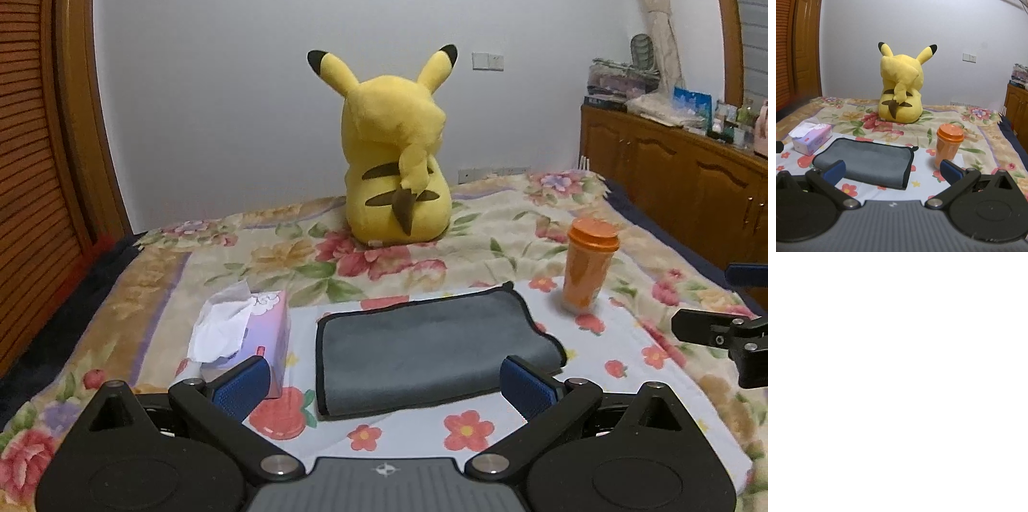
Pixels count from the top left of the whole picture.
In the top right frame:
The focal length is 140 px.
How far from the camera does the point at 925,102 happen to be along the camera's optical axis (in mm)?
1752

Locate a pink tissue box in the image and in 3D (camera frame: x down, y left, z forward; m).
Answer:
(812, 138), at (0.045, 0.316, 0.438)

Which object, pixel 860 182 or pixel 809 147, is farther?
pixel 809 147

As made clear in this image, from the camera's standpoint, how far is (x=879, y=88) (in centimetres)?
176.4

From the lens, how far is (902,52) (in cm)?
152.7

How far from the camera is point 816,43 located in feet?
4.856

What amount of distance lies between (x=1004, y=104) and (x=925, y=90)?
1101mm

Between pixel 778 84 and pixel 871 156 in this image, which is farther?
pixel 778 84

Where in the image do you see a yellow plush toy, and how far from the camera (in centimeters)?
(901,87), 66.0 centimeters

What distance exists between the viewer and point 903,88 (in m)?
0.664

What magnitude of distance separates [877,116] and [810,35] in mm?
1638

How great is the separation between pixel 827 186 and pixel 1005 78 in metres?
2.012

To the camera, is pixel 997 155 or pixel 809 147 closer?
pixel 809 147

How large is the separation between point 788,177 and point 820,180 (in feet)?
0.073

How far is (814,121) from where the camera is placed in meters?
0.506

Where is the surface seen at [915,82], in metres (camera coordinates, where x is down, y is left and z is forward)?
(-0.230, -0.074, 0.732)

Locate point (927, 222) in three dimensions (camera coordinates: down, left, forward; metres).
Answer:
(0.036, -0.010, 0.044)

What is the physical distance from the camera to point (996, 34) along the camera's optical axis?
1199mm

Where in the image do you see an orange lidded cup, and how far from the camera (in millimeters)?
(948, 144), 377 millimeters

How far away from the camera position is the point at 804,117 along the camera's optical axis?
0.696 m
